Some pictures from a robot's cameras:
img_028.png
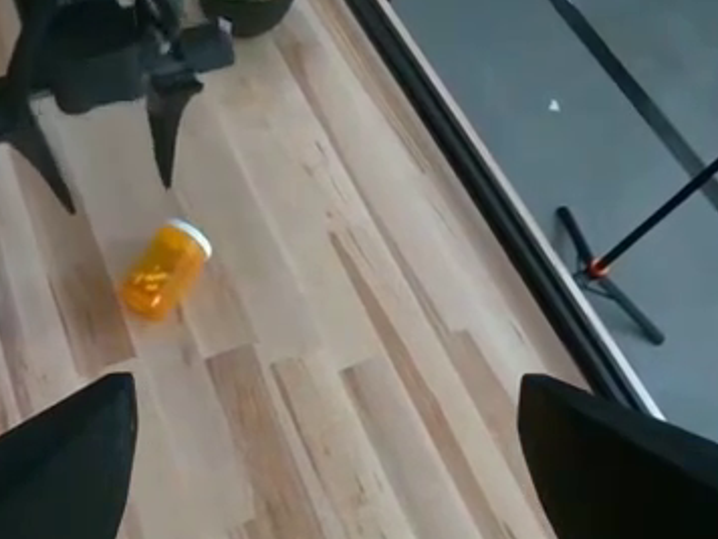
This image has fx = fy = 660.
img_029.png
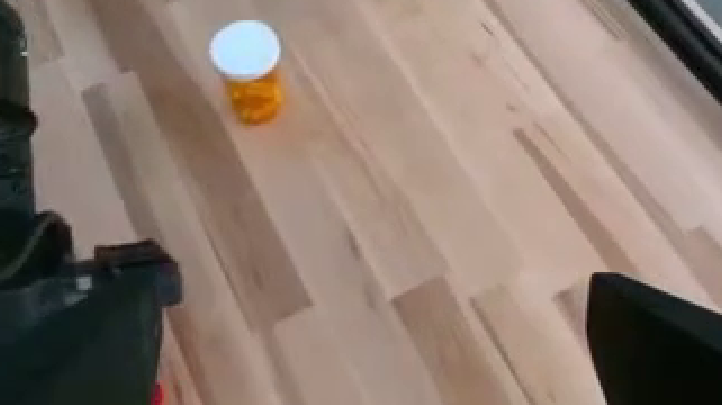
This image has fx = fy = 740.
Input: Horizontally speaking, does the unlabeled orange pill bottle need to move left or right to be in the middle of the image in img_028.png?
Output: Right
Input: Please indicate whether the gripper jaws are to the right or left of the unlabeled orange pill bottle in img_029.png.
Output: Right
